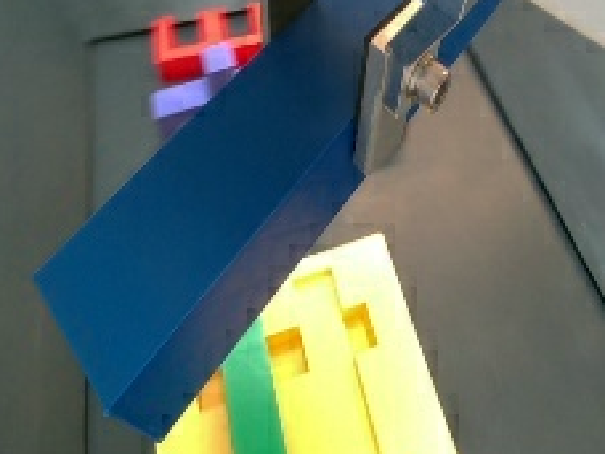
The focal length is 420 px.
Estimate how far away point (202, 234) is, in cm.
11.9
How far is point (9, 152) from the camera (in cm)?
41.9
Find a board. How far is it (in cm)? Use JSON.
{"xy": [409, 412], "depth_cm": 34.2}
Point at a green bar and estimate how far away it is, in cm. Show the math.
Position in the image: (248, 439)
Edges: (229, 426), (276, 419)
Span in pixels = sqrt((276 - 229)**2 + (426 - 419)**2) = 48 px
True span ~ 3.5 cm
Distance from the camera = focal length * true span / span in pixels = 420 * 3.5 / 48 = 30.6 cm
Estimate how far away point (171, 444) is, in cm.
32.5
